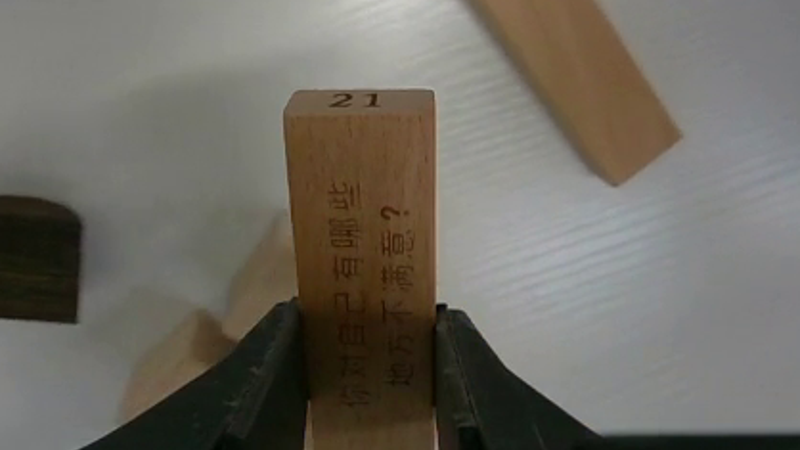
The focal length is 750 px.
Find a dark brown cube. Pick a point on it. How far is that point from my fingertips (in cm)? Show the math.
Where the fingertips would meet: pixel (371, 318), depth ≈ 14.9 cm
Dark brown cube: pixel (8, 247), depth ≈ 19.1 cm
Forward = object depth − fingertip depth = 19.1 − 14.9 = 4.2 cm
Right of the fingertips ≈ -9.5 cm
Down from the fingertips ≈ -1.3 cm
Straight-line distance = √(forward² + right² + down²) = √(4.2² + (-9.5)² + (-1.3)²) = 10.5 cm
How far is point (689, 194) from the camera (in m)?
0.231
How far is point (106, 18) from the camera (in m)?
0.191
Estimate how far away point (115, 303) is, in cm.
21.7
